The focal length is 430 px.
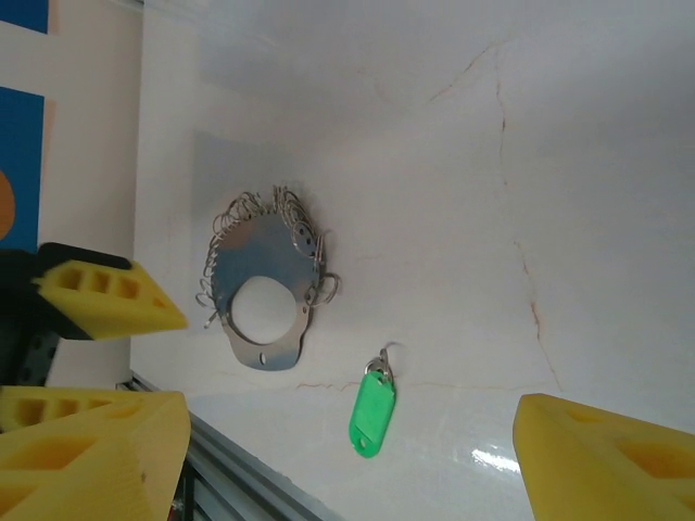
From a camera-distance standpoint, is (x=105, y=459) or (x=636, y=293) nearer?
(x=105, y=459)

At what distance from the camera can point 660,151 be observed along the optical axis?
0.126 meters

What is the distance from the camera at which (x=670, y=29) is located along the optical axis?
0.126m

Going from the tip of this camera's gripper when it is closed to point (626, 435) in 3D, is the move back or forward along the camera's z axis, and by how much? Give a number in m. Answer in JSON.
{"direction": "back", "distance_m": 0.022}

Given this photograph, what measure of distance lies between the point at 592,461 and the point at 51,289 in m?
0.208

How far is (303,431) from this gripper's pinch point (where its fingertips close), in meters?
0.195

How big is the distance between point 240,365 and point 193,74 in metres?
0.339

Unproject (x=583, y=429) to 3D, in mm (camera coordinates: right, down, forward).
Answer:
(41, 29, 73)

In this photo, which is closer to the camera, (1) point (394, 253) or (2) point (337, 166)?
(1) point (394, 253)

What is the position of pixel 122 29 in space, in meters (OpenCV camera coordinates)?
(-0.420, -0.434, 0.794)

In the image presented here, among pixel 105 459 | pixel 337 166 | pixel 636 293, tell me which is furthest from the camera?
pixel 337 166

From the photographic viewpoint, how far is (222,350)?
383 mm

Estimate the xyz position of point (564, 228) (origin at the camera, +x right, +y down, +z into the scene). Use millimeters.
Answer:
(76, -11, 148)

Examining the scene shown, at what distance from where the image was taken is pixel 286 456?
0.287 metres

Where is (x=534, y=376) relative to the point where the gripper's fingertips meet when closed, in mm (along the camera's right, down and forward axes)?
(67, 8, 60)

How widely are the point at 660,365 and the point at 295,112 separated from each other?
25.3 centimetres

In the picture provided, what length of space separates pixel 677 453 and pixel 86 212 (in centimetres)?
85.0

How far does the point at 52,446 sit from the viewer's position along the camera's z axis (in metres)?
0.072

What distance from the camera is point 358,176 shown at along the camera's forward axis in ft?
0.782

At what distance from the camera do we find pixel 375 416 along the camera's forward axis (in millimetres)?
215

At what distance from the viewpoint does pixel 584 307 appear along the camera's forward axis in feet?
0.463

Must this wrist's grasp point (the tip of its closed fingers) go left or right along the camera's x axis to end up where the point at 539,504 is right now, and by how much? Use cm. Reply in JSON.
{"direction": "right", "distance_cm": 3.7}

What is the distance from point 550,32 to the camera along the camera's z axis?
0.154 meters

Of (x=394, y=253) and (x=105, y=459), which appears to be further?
(x=394, y=253)

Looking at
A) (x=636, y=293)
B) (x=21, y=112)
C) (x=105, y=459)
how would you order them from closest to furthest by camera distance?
(x=105, y=459) → (x=636, y=293) → (x=21, y=112)

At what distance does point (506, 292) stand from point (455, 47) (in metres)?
0.111
